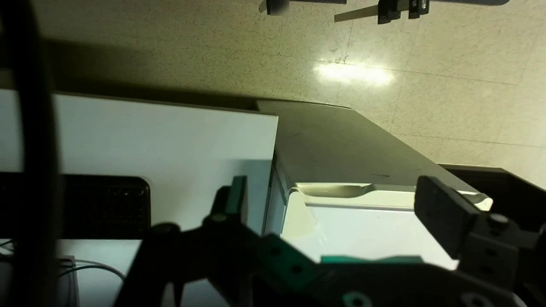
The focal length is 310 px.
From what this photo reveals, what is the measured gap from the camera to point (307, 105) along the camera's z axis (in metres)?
1.419

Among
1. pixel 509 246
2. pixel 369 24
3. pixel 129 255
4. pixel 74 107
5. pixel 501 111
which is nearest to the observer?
pixel 509 246

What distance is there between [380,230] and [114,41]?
1.251m

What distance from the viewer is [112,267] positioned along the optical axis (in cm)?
90.5

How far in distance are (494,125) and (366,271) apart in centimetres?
194.2

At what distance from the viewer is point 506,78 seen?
1568mm

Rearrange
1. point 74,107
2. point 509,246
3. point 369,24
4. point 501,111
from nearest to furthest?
point 509,246 < point 74,107 < point 369,24 < point 501,111

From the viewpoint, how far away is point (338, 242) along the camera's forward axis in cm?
73.3

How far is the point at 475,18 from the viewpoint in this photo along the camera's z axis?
1.441 m

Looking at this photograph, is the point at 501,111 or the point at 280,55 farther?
the point at 501,111

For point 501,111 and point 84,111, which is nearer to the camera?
point 84,111

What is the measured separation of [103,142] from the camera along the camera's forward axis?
2.443 feet

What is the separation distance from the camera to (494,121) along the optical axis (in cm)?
165.0

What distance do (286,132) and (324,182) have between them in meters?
0.347

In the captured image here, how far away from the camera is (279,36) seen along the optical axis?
53.95 inches

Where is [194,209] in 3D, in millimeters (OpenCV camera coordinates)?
(-214, 149, 843)

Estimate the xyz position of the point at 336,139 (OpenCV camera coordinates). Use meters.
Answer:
(0.200, -0.049, 1.005)

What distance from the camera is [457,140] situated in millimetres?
1664

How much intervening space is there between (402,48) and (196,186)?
1.174 m

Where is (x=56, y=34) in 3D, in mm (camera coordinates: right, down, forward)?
(-879, -487, 1268)

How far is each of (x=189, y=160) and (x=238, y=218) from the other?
0.697 metres

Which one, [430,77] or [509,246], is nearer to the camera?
[509,246]

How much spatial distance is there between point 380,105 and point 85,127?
1.274 metres
